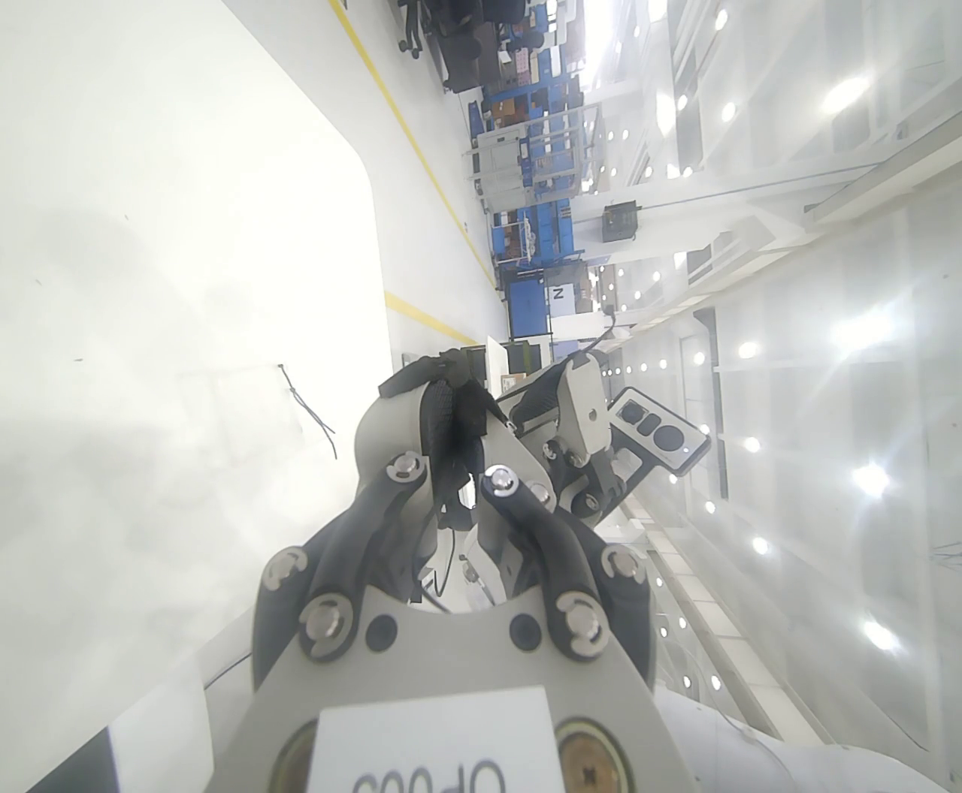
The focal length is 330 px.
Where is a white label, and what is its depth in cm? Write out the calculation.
Pixel: (489, 742)
Endpoints: (316, 739), (555, 739)
Size in the image = 555 − 316 = 239 px
Physical size ≈ 3.5 cm
Distance from the camera = focal length × physical size / size in the image = 330 × 3.5 / 239 = 4.8 cm
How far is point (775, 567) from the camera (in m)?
4.351
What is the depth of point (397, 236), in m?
2.295
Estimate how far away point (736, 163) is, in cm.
445.1
